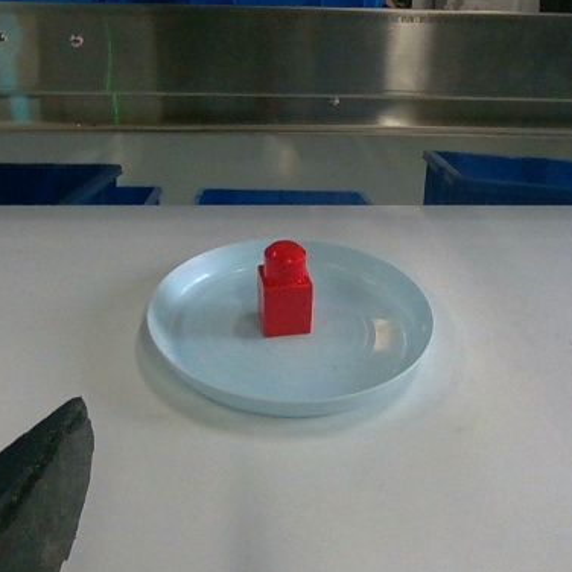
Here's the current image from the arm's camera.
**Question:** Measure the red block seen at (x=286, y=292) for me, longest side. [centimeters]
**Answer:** Approx. 6.2 centimeters

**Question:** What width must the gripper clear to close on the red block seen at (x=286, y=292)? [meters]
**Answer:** Approx. 0.032 meters

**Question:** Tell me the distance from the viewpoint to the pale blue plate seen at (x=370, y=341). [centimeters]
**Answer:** Approx. 39.7 centimeters

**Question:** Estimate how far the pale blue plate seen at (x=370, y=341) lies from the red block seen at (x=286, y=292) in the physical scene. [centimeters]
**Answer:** Approx. 6.5 centimeters

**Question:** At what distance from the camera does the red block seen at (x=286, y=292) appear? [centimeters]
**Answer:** Approx. 38.2 centimeters

